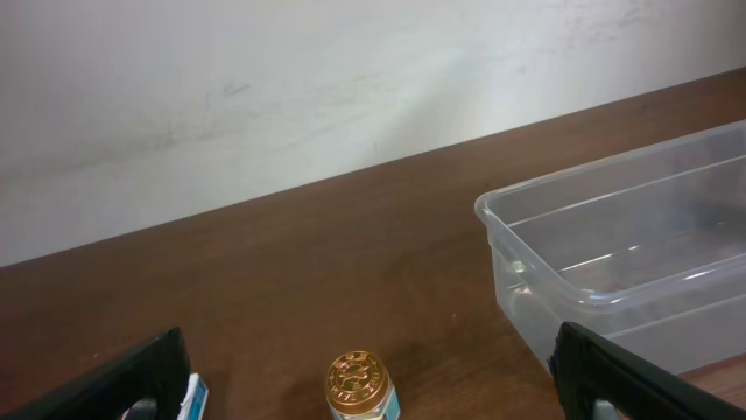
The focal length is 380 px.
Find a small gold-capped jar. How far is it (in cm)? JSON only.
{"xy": [361, 394], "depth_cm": 21.7}
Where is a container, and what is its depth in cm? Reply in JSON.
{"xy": [618, 232], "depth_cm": 33.8}
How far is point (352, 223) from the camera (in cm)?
48.9
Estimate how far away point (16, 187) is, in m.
0.528
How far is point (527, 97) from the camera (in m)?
0.645
